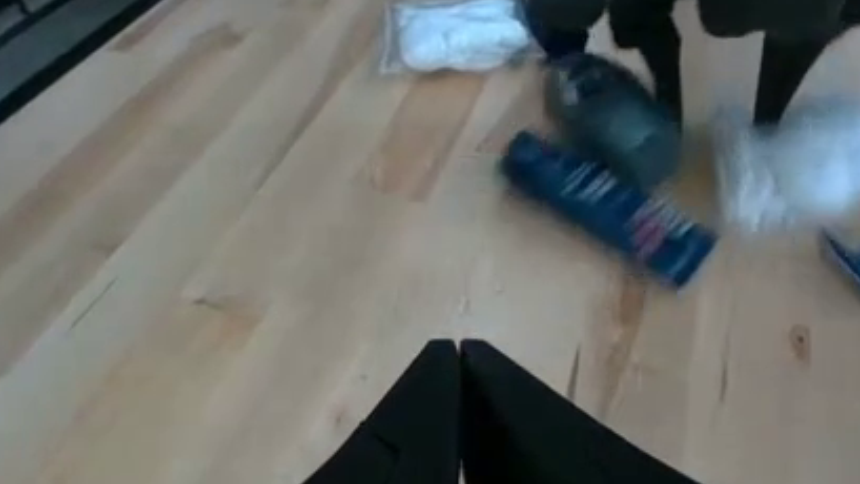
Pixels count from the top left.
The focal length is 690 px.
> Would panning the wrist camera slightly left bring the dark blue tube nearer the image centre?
No.
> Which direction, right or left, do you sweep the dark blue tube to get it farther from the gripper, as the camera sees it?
Right.
